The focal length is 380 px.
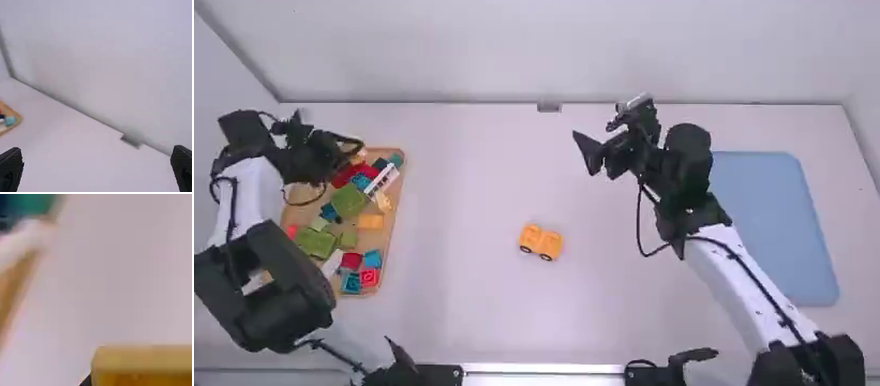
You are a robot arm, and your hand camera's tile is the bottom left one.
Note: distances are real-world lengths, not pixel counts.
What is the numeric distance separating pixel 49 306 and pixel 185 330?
14.5cm

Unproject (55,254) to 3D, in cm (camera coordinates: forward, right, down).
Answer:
(29.2, -2.9, -2.7)

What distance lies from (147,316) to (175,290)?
0.041m

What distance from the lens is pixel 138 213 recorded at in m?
0.330

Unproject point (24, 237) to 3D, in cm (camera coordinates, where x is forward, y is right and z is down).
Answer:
(23.4, -4.1, -3.1)

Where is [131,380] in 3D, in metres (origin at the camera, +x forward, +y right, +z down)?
(0.070, 0.007, 0.016)

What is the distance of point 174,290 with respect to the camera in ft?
1.177

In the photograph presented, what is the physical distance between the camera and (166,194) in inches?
13.61

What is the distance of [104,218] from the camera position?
31.2 centimetres

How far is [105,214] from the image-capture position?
31.2 cm

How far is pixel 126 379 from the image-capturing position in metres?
0.071

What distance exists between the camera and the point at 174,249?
356 mm

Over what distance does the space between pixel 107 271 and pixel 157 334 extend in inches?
3.14

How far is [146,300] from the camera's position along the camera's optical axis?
34.1cm

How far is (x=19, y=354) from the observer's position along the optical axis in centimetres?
28.4
